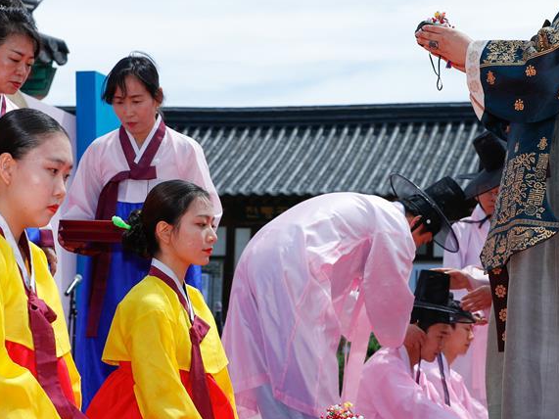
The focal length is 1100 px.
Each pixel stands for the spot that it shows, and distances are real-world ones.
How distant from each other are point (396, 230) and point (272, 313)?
76cm

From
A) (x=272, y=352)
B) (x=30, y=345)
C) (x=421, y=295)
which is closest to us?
(x=30, y=345)

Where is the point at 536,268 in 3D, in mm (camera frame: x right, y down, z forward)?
(770, 177, 3278)

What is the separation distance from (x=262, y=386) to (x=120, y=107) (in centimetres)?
145

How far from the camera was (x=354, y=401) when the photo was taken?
571cm

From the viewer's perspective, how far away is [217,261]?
14.9 m

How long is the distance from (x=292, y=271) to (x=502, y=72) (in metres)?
1.83

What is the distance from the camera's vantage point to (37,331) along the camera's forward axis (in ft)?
10.2

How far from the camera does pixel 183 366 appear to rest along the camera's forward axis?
396 centimetres

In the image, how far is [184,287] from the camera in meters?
4.25

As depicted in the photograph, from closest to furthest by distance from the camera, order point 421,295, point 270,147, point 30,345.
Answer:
point 30,345
point 421,295
point 270,147

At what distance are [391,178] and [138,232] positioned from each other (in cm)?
167

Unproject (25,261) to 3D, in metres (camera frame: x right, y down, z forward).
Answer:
(-0.73, 0.15, 3.22)

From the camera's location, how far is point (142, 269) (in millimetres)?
5083

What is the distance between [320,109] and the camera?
55.4ft

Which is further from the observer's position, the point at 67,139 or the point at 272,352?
the point at 272,352

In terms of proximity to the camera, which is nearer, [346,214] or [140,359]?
[140,359]

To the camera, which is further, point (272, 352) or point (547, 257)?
point (272, 352)

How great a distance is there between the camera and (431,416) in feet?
18.5

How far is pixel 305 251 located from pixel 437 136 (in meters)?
11.2

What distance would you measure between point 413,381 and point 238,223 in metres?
9.31

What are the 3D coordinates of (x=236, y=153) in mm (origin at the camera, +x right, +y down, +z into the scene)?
(-638, -835, 16378)

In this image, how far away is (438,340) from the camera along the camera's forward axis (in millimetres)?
6250
